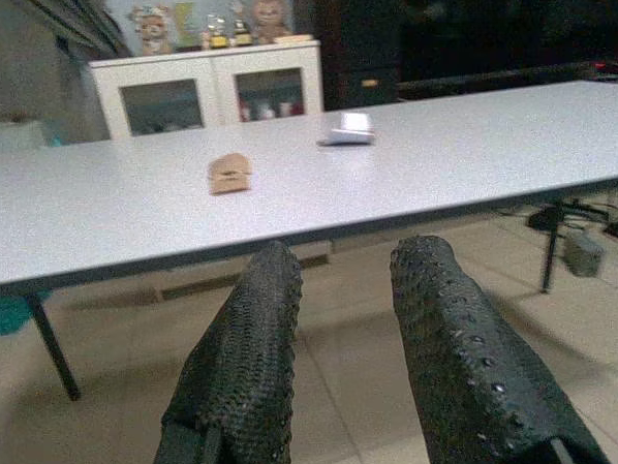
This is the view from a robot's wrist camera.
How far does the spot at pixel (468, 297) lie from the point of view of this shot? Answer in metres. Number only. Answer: 0.072
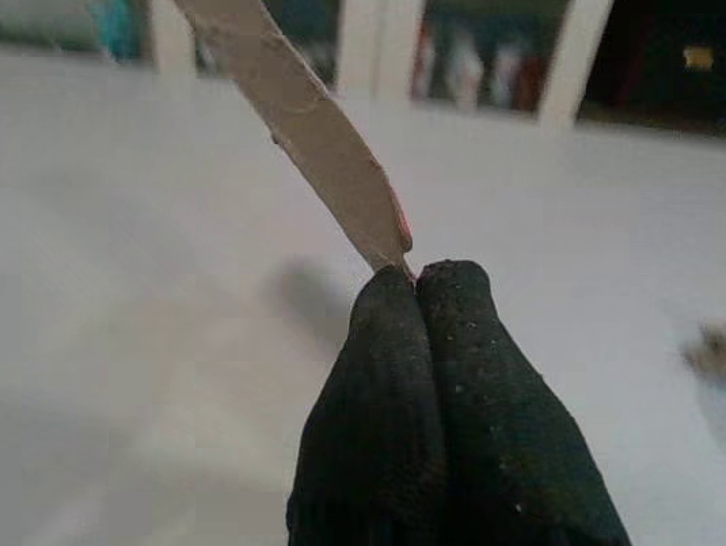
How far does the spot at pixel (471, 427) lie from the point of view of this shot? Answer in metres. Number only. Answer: 0.062
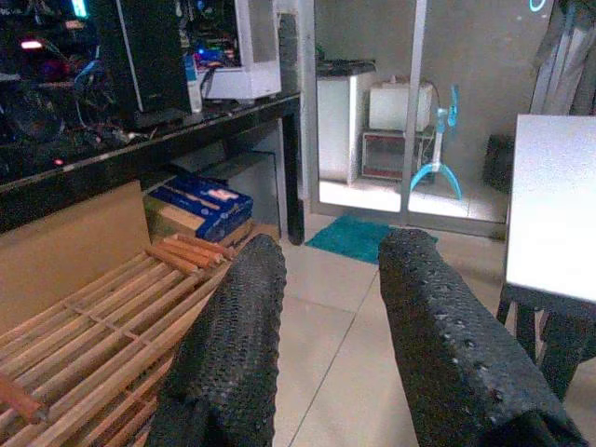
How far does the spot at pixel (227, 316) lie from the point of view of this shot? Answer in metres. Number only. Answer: 0.067
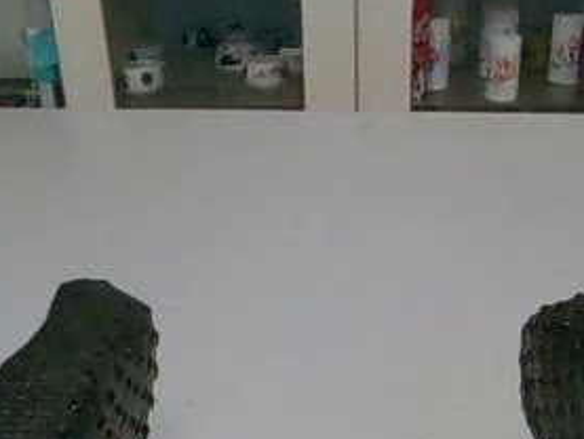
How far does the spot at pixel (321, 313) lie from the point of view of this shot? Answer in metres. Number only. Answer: 0.365
